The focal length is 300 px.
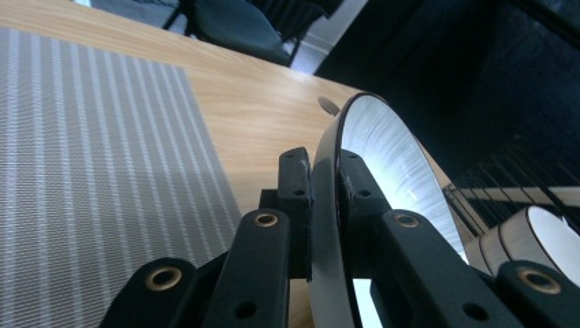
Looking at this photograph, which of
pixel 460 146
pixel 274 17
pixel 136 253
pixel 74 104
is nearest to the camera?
pixel 136 253

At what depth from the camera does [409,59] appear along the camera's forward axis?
147.3 cm

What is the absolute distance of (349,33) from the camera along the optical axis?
1419 millimetres

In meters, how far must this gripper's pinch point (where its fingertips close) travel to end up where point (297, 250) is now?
0.038

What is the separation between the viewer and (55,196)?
176 millimetres

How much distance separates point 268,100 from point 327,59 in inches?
48.42

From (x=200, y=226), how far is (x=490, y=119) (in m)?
1.348

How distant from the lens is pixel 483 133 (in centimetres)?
122.2

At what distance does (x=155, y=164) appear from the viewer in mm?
230

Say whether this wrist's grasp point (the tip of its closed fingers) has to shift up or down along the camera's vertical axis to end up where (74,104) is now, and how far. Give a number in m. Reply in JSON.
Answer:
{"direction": "up", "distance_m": 0.053}

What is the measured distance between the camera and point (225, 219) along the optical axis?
0.233 meters

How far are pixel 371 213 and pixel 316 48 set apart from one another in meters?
2.906

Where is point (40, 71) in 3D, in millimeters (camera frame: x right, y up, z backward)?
(-192, 72, -227)

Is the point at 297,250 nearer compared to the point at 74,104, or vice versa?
the point at 297,250

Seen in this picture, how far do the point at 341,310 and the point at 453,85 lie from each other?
148.7 cm

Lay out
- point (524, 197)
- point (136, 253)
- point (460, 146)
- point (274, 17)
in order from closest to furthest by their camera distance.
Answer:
point (136, 253), point (524, 197), point (460, 146), point (274, 17)

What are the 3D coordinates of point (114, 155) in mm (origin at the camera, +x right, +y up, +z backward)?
(-128, 7, -216)

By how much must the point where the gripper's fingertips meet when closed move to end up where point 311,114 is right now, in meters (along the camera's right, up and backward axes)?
(0.021, 0.081, -0.320)

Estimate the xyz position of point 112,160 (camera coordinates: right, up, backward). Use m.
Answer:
(-0.127, 0.003, -0.212)

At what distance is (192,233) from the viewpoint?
0.689 feet

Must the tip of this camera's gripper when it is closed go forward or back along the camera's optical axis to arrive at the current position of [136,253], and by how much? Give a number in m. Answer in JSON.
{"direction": "forward", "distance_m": 0.067}

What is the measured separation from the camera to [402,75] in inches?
59.18

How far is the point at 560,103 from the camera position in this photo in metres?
1.046

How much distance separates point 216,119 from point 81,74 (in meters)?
0.119

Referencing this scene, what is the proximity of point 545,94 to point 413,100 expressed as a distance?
0.502 metres

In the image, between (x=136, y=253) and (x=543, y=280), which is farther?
(x=136, y=253)

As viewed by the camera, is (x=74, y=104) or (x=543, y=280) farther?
(x=74, y=104)
